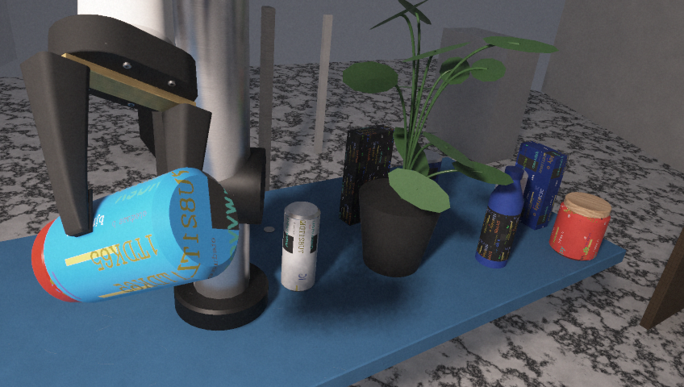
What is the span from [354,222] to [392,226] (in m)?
0.209

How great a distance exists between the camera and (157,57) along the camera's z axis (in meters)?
0.322

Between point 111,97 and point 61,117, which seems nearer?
point 61,117

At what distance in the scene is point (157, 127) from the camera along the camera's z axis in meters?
1.976

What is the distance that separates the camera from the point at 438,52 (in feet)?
2.206

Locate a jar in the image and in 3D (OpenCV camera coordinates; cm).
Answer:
(580,226), at (42.7, 5.9, 90.7)

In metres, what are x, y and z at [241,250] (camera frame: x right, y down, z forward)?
(-0.134, 0.076, 0.677)

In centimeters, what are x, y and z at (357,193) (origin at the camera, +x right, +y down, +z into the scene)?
(3.0, -0.1, 95.2)

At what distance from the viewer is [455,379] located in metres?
1.731

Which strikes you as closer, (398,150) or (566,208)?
(398,150)

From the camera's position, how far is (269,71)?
2.256 metres

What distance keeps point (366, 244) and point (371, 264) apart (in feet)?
0.116

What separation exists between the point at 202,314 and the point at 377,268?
0.976 ft

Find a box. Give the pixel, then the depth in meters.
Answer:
[364, 165], 0.932 meters

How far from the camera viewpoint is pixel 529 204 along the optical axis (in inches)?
40.57

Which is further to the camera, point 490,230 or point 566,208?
point 566,208

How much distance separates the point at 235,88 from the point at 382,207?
12.79 inches

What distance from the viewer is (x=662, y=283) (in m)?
1.982

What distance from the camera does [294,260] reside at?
750 mm
